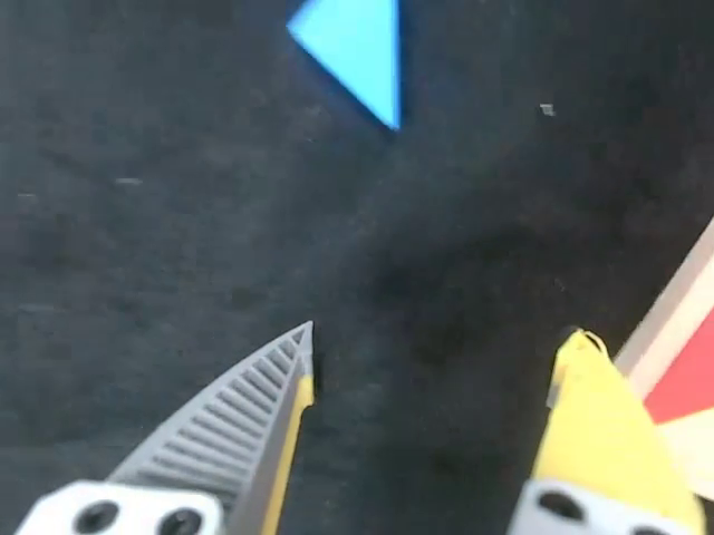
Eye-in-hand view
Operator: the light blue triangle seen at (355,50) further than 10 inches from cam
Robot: Nope
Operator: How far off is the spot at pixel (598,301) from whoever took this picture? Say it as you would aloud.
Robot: Six inches
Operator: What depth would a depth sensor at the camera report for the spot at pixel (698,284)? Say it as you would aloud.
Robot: Six inches
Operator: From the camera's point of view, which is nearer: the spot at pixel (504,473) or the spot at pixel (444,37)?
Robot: The spot at pixel (444,37)
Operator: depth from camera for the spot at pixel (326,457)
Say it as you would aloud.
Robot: Seven inches
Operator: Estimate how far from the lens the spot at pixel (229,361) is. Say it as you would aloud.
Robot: Six inches
